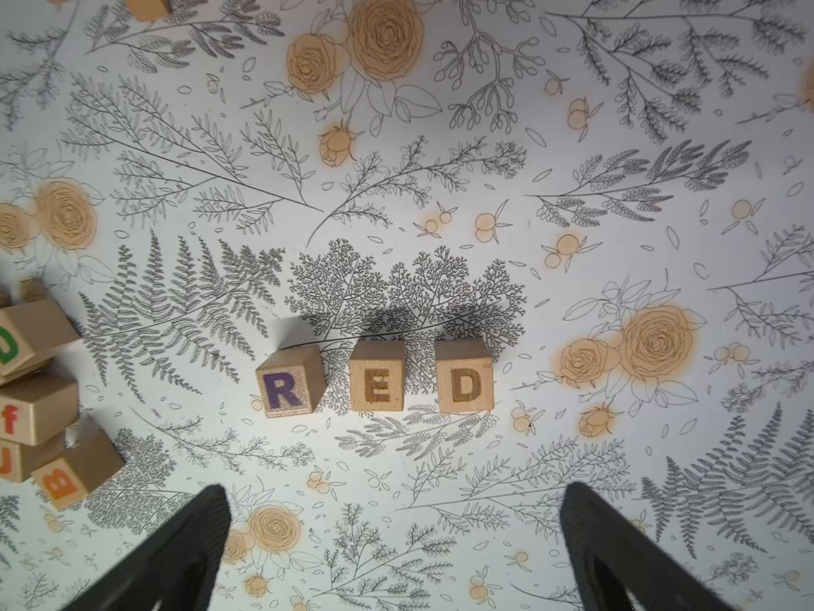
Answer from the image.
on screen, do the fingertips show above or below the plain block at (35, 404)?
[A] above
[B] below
B
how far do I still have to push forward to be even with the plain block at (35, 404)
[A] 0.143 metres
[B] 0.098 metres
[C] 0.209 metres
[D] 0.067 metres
B
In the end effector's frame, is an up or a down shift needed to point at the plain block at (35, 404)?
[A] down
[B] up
A
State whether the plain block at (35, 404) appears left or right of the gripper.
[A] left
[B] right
A
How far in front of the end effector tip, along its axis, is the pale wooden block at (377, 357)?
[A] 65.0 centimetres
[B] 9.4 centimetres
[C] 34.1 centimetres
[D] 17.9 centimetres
B
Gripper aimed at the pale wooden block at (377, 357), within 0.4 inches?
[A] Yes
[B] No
B
